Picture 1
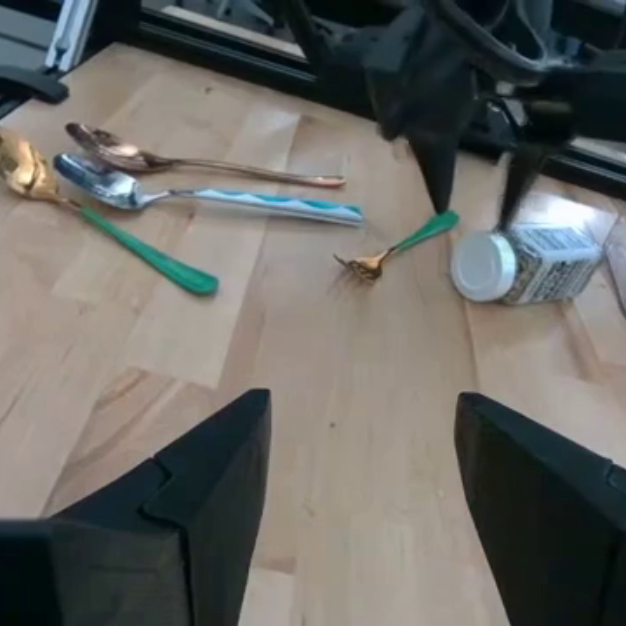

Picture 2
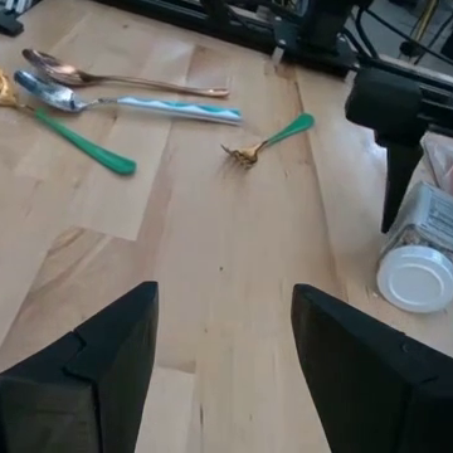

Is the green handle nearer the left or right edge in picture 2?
left
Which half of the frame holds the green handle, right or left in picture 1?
left
